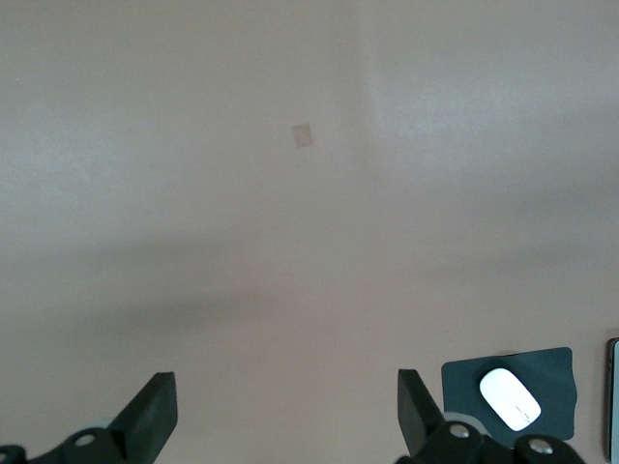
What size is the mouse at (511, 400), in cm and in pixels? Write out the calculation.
Actual size: about 10.4 cm
Opposite edges: (487, 372), (530, 422)
Size in pixels = sqrt((530 - 487)^2 + (422 - 372)^2) = 66 px
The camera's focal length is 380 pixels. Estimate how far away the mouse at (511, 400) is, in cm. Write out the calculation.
Depth = focal length * actual size / size in pixels = 380 * 10.4 / 66 = 59.9 cm
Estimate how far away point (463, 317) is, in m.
0.556
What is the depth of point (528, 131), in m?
0.518
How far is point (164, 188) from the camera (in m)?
0.508
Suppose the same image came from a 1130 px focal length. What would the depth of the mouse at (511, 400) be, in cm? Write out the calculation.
Depth = focal length * actual size / size in pixels = 1130 * 10.4 / 66 = 178.1 cm
